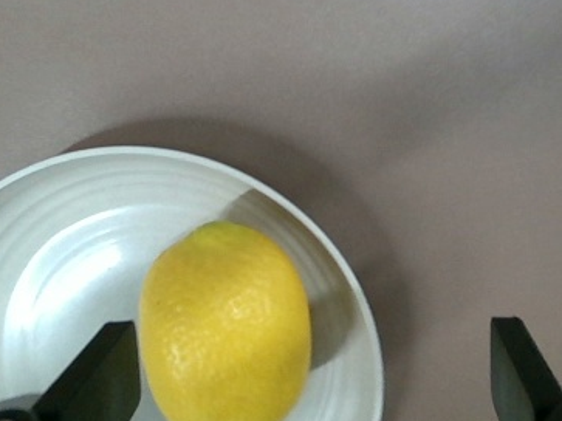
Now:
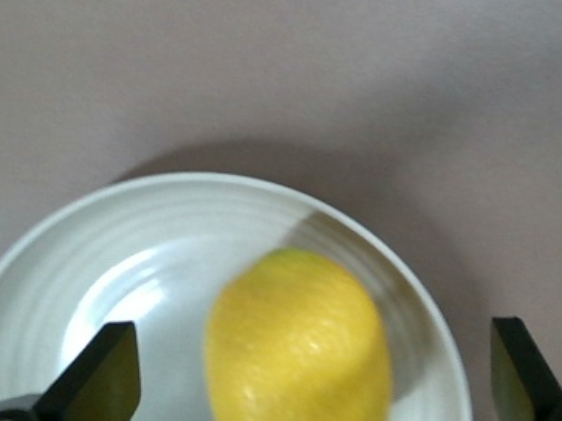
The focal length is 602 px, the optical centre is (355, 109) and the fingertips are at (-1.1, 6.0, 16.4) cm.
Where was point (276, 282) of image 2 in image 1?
[207, 251]
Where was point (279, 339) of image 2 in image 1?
[205, 303]
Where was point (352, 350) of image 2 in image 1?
[271, 316]
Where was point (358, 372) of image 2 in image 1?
[276, 336]
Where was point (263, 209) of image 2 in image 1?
[206, 184]
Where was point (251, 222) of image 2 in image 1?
[195, 194]
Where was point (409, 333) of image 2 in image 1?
[334, 305]
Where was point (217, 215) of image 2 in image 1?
[163, 187]
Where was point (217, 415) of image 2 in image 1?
[146, 368]
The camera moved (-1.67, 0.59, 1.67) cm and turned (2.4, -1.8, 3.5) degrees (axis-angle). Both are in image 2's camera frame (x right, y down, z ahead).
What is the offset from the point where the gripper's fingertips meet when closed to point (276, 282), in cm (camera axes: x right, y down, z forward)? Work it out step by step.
In image 1: (207, 251)
Lens distortion: small
With the camera's turn undone = (207, 251) rotated by (-2.4, 1.8, -3.5) degrees = (235, 285)
Parallax in x = 235 - 276 = -41 px
Pixels from centre = 235 - 355 = -120 px
Depth = (focal length * move right - pixels from centre * move ahead) / parallax = (602 * (-1.67) - (-120) * 1.67) / (-41) = (-1005.34 - (-200.4)) / (-41) = -804.94 / (-41) = 19.6 cm
Right of the camera = (x - centre x) * depth / focal length = (276 - 355) * 19.6 / 602 = -2.6 cm
Down from the camera = (y - centre y) * depth / focal length = (282 - 109) * 19.6 / 602 = 5.6 cm
From the fingertips = (right, down, depth) - fingertips = (-2.6, 5.6, 19.6) - (-1.1, 6.0, 16.4) = (-1.5, -0.4, 3.2) cm
Would closing now pinch that exact spot? no
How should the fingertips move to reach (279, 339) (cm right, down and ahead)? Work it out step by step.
In image 1: (205, 303)
Lens distortion: small
With the camera's turn undone = (205, 303) rotated by (-2.4, 1.8, -3.5) degrees = (236, 338)
Parallax in x = 236 - 279 = -43 px
Pixels from centre = 236 - 355 = -119 px
Depth = (focal length * move right - pixels from centre * move ahead) / parallax = (602 * (-1.67) - (-119) * 1.67) / (-43) = (-1005.34 - (-198.73)) / (-43) = -806.61 / (-43) = 18.8 cm
Right of the camera = (x - centre x) * depth / focal length = (279 - 355) * 18.8 / 602 = -2.4 cm
Down from the camera = (y - centre y) * depth / focal length = (339 - 109) * 18.8 / 602 = 7.2 cm
From the fingertips = (right, down, depth) - fingertips = (-2.4, 7.2, 18.8) - (-1.1, 6.0, 16.4) = (-1.3, 1.2, 2.4) cm
Would closing now pinch that exact spot? no
